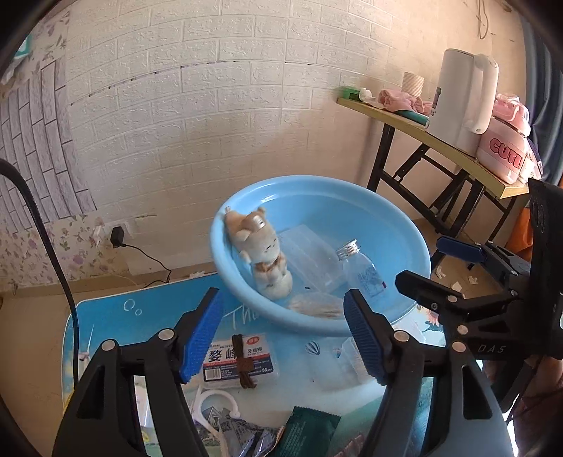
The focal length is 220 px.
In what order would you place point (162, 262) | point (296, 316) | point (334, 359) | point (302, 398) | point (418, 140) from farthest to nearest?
point (162, 262), point (418, 140), point (334, 359), point (302, 398), point (296, 316)

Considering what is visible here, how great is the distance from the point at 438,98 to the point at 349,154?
0.496 m

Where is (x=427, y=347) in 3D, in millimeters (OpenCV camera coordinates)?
(59, 46, 65)

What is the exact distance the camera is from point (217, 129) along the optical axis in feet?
1.875

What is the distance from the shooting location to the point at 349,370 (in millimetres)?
200

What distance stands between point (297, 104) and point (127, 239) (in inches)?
31.09

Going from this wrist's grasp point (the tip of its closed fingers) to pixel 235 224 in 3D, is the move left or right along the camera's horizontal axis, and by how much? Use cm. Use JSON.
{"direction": "left", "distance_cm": 4.8}

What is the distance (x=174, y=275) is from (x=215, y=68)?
2.733ft

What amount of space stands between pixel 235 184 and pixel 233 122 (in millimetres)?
217

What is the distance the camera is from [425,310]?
0.256 meters

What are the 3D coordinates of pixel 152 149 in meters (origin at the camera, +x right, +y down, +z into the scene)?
(-0.395, -0.259, 0.533)

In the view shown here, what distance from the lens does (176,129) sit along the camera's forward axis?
52.4 centimetres

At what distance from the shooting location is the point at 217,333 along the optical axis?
0.229m

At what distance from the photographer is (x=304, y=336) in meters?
0.233

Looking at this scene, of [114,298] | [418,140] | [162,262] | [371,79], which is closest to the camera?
[114,298]

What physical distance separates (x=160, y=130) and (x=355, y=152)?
27.50 inches

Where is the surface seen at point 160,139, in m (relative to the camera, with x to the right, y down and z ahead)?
(-0.363, -0.286, 0.525)

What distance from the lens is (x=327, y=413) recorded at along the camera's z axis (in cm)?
15.6

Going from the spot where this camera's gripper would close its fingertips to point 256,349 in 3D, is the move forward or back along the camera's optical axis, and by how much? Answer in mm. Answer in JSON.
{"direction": "forward", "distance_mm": 58}

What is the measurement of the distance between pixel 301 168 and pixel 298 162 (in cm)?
2.8

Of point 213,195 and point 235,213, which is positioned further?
point 213,195

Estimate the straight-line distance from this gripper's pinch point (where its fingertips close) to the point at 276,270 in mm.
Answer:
95

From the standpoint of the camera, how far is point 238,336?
198mm

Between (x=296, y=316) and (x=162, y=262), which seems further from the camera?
(x=162, y=262)

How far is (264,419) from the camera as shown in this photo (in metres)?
0.155

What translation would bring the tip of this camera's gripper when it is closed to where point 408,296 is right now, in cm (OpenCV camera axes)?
(9.2, 1.0, 0.3)

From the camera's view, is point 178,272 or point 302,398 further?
point 178,272
